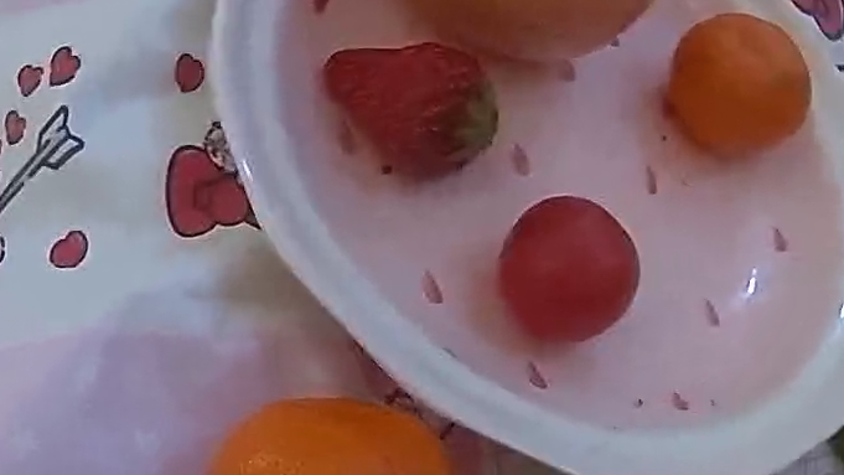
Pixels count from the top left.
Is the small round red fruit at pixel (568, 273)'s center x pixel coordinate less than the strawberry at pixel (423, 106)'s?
no
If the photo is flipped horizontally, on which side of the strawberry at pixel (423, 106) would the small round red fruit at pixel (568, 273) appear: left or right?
left
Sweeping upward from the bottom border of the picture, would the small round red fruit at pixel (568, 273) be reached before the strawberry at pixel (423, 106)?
yes
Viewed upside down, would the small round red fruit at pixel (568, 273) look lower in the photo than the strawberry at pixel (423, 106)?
no
